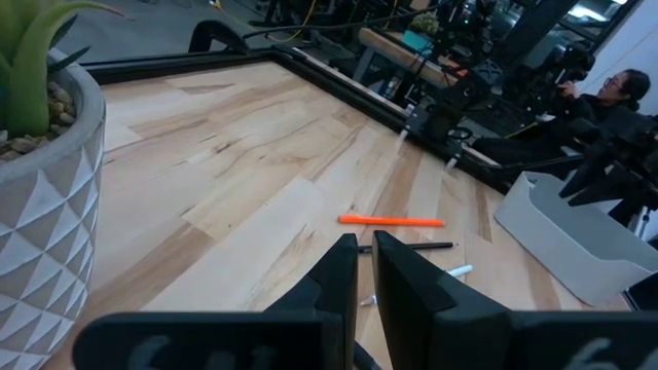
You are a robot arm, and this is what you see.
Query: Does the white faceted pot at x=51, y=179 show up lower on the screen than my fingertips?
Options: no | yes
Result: no
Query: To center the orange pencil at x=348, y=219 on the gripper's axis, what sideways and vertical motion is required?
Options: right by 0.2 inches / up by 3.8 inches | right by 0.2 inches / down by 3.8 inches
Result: right by 0.2 inches / down by 3.8 inches
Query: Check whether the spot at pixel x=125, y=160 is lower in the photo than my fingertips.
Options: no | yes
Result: no
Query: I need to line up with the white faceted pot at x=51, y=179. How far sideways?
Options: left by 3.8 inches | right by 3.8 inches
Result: left by 3.8 inches
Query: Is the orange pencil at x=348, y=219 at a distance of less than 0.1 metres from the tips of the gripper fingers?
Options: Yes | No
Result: No
